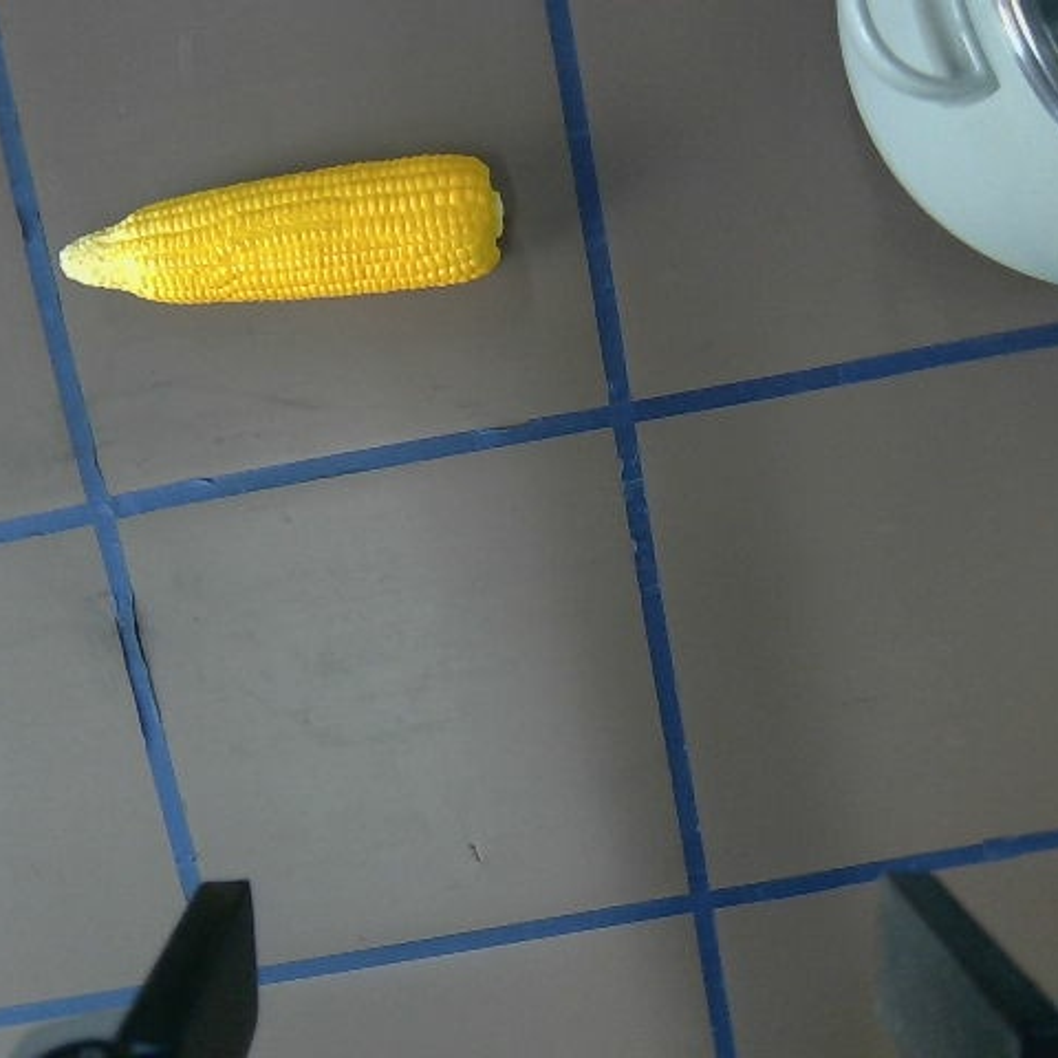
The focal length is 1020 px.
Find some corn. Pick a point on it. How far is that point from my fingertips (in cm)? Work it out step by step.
Where the fingertips would meet: pixel (556, 898), depth ≈ 16.0 cm
Corn: pixel (406, 221), depth ≈ 40.2 cm
Forward = object depth - fingertip depth = 40.2 - 16.0 = 24.2 cm
Right of the fingertips ≈ -4.1 cm
Down from the fingertips ≈ -17.9 cm
Straight-line distance = sqrt(forward^2 + right^2 + down^2) = sqrt(24.2^2 + (-4.1)^2 + (-17.9)^2) = 30.4 cm
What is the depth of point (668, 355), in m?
0.45
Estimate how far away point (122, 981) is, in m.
0.51
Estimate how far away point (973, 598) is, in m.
0.47
